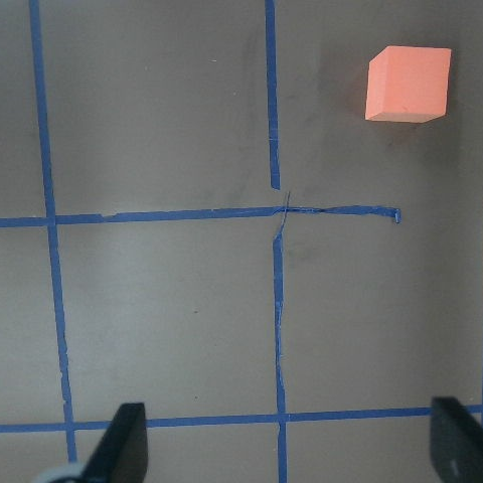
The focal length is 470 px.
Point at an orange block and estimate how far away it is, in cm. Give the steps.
Pixel: (410, 85)
Opposite edges: (367, 82), (448, 86)
Span in pixels = sqrt((448 - 367)^2 + (86 - 82)^2) = 81 px
True span: about 7.9 cm
Depth = focal length * true span / span in pixels = 470 * 7.9 / 81 = 45.8 cm
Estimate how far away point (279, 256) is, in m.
0.515
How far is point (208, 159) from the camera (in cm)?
50.0
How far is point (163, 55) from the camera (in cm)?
48.5
